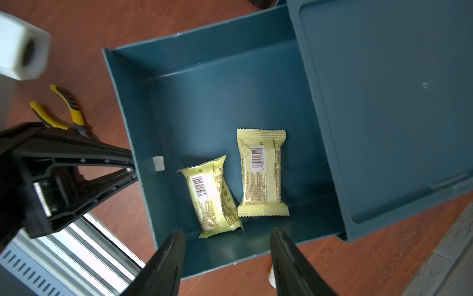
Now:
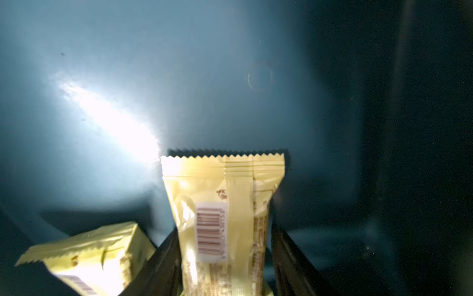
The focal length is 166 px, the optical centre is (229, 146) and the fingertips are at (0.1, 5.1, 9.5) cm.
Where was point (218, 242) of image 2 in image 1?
[261, 162]
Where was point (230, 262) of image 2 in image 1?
[266, 172]
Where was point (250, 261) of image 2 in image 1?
[274, 172]
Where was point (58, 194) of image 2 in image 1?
[189, 148]
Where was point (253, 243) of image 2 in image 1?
[275, 162]
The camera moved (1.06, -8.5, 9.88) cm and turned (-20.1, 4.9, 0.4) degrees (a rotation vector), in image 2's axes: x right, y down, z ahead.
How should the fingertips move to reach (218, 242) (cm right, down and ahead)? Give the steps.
Match in image 1: (261, 162)
Lens distortion: small
Corrected for the turn = (261, 162) rotated by (20.1, -4.9, -0.4) degrees = (247, 103)
Shift in y = 103 − 242 = -139 px
Pixels from centre = 103 − 146 = -43 px
Depth = (focal length × move down − pixels from centre × move ahead) / shift = (166 × (-8.5) − (-43) × 9.88) / (-139) = (-1411 − (-424.84)) / (-139) = -986.16 / (-139) = 7.1 cm
Right of the camera ≈ -0.5 cm
Down from the camera ≈ 3.8 cm
From the fingertips = (right, down, depth) − fingertips = (-0.5, 3.8, 7.1) − (0.1, 5.1, 9.5) = (-0.6, -1.3, -2.4) cm
Between the fingers? no
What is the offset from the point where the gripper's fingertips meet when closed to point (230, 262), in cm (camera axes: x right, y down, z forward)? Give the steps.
Match in image 1: (266, 172)
Lens distortion: small
Corrected for the turn = (266, 172) rotated by (20.1, -4.9, -0.4) degrees = (251, 113)
Shift in y = 113 − 262 = -149 px
Pixels from centre = 113 − 146 = -33 px
Depth = (focal length × move down − pixels from centre × move ahead) / shift = (166 × (-8.5) − (-33) × 9.88) / (-149) = (-1411 − (-326.04)) / (-149) = -1084.96 / (-149) = 7.3 cm
Right of the camera ≈ 0.1 cm
Down from the camera ≈ 4.7 cm
From the fingertips = (right, down, depth) − fingertips = (0.1, 4.7, 7.3) − (0.1, 5.1, 9.5) = (0.0, -0.4, -2.2) cm
Between the fingers? maybe
